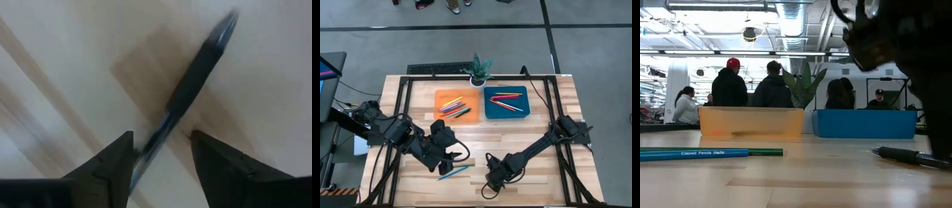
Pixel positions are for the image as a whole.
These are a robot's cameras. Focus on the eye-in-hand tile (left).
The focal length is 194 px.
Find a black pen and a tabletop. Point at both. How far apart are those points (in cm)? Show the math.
Black pen: at (191, 93), depth ≈ 10.1 cm
Tabletop: at (42, 67), depth ≈ 11.5 cm
Gap in the image plane ≈ 8.8 cm
Depth gap = 11.5 - 10.1 = 1.4 cm
Distance = √(gap in the image plane² + depth gap²) = √(8.8² + 1.4²) = 8.9 cm
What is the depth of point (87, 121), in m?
0.121
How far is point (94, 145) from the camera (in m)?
0.125
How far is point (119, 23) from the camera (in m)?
0.102
